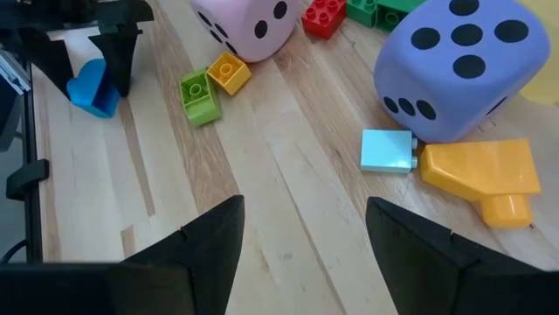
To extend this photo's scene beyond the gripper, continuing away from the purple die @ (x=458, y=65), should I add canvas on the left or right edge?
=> Left.
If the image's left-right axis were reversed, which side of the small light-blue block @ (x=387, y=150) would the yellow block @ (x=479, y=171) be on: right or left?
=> Left.
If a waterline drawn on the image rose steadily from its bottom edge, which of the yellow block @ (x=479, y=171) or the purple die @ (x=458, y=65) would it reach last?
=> The purple die.
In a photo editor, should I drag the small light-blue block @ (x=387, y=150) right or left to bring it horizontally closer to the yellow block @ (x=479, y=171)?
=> Right.
